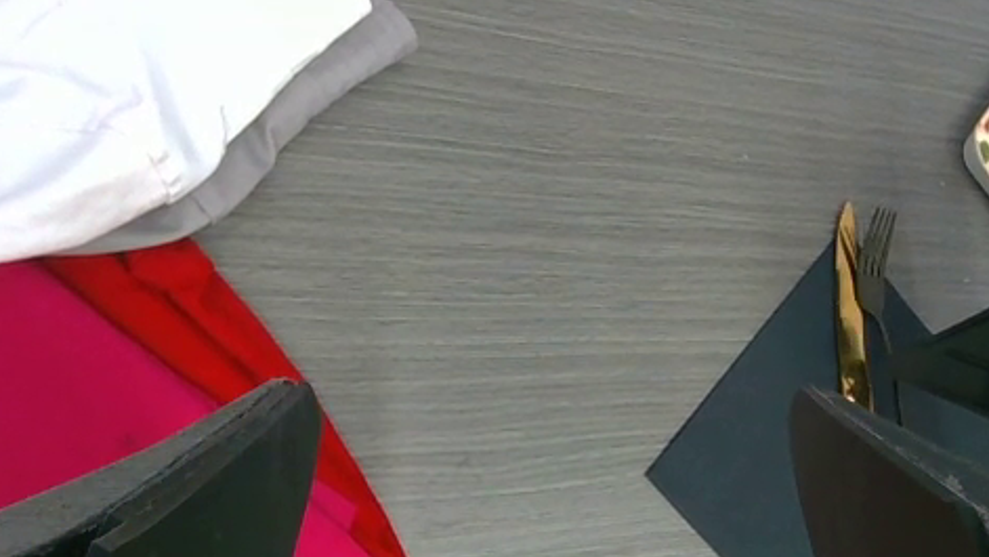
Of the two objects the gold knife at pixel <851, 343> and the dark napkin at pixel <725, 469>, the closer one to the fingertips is the dark napkin.
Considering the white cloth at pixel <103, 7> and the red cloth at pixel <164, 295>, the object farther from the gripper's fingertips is the white cloth.
